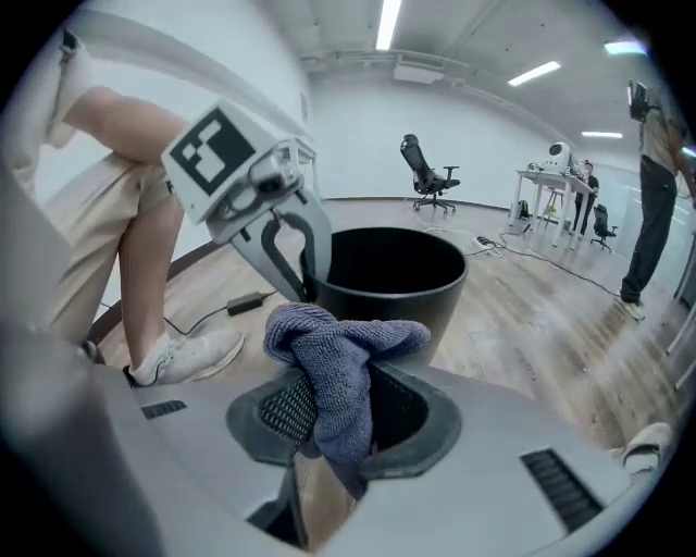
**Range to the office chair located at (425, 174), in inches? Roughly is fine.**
Approximately 72 in

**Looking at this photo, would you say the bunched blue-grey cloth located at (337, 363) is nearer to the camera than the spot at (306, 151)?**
Yes

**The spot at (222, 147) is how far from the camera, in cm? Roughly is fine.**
Approximately 9 cm

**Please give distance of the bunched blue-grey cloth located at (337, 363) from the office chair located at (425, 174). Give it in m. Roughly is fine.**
Approximately 2.45 m

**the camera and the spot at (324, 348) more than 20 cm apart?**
No

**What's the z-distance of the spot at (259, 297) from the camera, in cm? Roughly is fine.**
Approximately 50 cm

